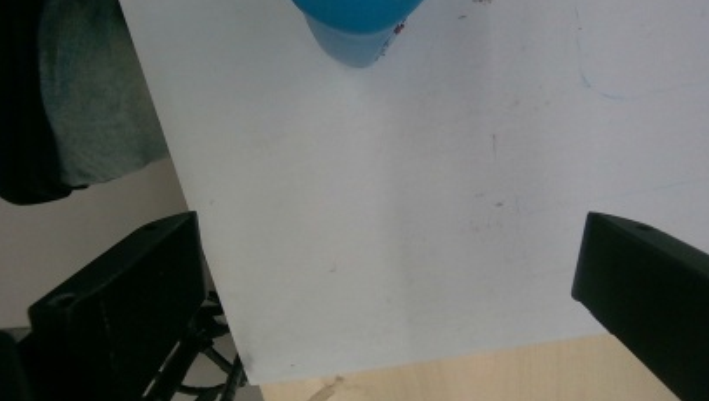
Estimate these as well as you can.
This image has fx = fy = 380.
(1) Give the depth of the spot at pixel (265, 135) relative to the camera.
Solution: 27.1cm
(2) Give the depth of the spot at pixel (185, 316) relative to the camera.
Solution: 8.3cm
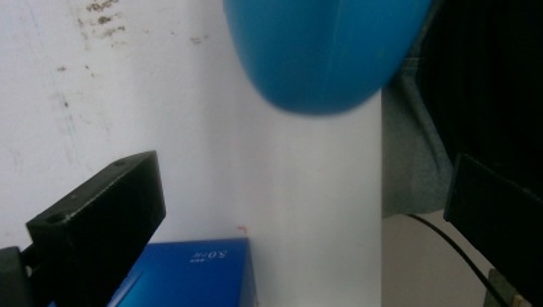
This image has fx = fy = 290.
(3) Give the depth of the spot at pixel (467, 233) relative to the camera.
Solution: 8.3cm
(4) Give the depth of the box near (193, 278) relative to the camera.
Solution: 25.0cm
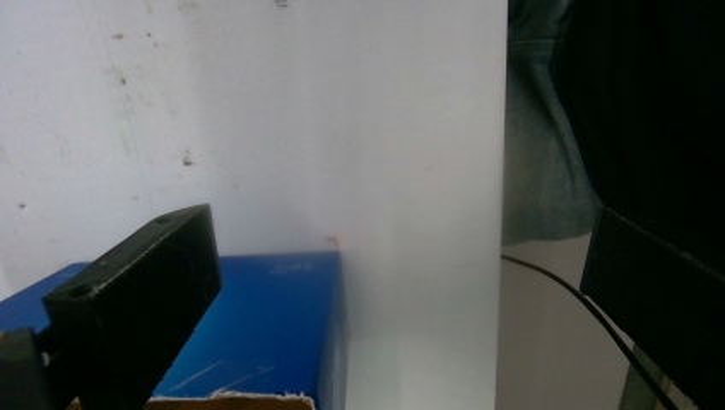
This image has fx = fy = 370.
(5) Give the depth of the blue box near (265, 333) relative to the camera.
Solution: 22.3cm
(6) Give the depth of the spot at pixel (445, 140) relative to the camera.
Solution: 29.4cm
